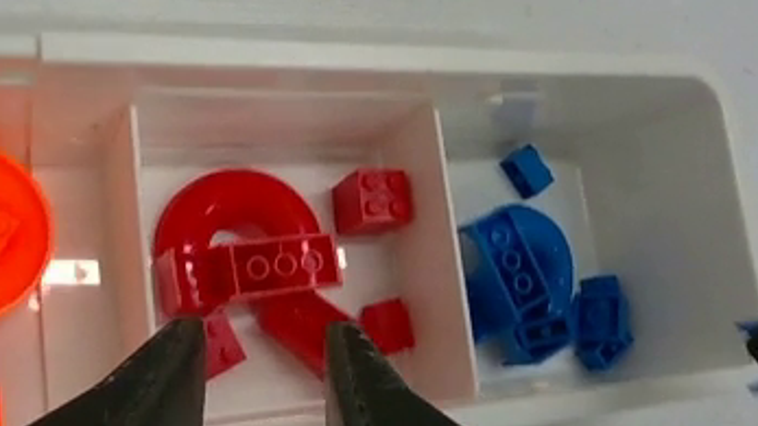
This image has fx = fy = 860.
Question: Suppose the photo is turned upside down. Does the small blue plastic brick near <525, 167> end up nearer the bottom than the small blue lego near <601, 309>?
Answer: yes

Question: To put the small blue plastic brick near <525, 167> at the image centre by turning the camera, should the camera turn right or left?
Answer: right

